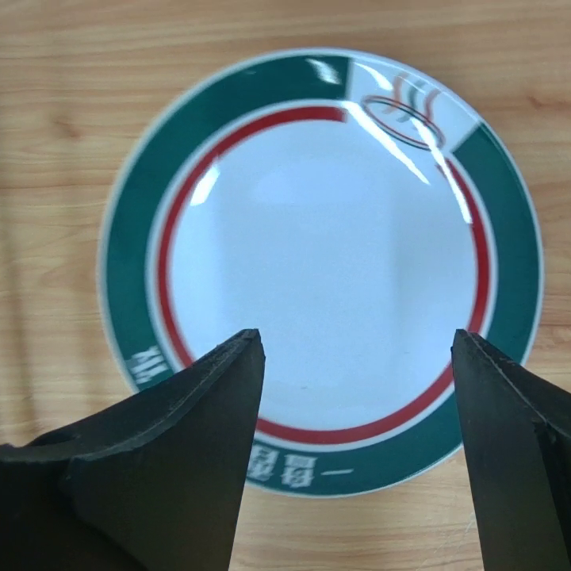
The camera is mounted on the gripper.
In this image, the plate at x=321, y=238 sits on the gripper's left.
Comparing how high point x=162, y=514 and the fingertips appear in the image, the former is lower.
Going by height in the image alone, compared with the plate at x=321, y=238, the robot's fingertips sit lower.
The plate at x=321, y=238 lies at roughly 246mm from the camera.
